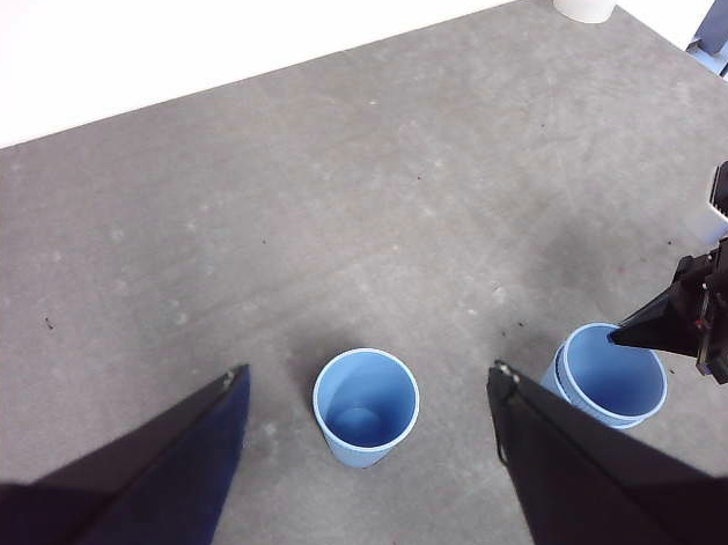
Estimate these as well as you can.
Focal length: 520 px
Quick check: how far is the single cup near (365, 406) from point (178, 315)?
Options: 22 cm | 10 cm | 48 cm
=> 22 cm
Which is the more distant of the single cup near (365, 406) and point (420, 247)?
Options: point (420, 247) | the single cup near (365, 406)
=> point (420, 247)
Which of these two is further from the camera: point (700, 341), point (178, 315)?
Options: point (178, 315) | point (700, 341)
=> point (178, 315)
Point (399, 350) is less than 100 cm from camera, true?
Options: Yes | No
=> Yes
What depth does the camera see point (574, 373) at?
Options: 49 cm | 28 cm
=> 49 cm
